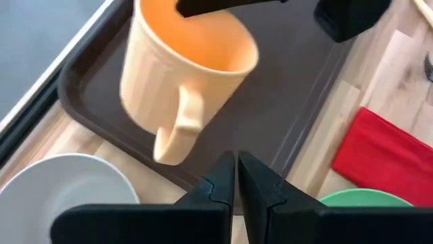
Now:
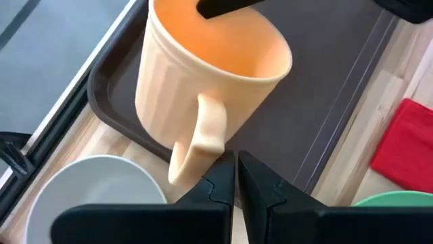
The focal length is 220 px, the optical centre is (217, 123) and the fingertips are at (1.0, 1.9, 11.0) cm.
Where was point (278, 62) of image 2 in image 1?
[246, 58]
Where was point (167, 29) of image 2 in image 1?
[151, 27]
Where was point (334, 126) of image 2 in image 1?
[301, 129]
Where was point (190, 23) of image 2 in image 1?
[171, 22]
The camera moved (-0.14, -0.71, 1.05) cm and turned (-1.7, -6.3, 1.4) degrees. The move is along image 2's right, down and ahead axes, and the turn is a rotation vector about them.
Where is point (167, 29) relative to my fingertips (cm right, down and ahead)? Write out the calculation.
In image 1: (151, 27)
Lens distortion: small
With the camera's turn undone = (151, 27) rotated by (1.7, 6.3, -1.4) degrees = (174, 23)
Parallax in x = 174 − 167 = 7 px, too small to triangulate
Estimated depth ≈ 13.9 cm
Right of the camera = (x − centre x) × depth / focal length = (167 − 217) × 13.9 / 220 = -3.2 cm
Down from the camera = (y − centre y) × depth / focal length = (29 − 123) × 13.9 / 220 = -5.9 cm
From the fingertips = (right, down, depth) − fingertips = (-3.2, -5.9, 13.9) − (1.0, 1.9, 11.0) = (-4.2, -7.8, 2.9) cm
Between the fingers? no
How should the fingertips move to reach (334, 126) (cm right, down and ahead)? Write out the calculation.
In image 1: (301, 129)
Lens distortion: small
With the camera's turn undone = (301, 129) rotated by (1.7, 6.3, -1.4) degrees = (330, 120)
Parallax in y = 120 − 126 = -6 px, too small to triangulate
Estimated depth ≈ 30.2 cm
Right of the camera ≈ 16.2 cm
Down from the camera ≈ 0.3 cm
From the fingertips = (right, down, depth) − fingertips = (16.2, 0.3, 30.2) − (1.0, 1.9, 11.0) = (15.2, -1.6, 19.2) cm
Between the fingers? no
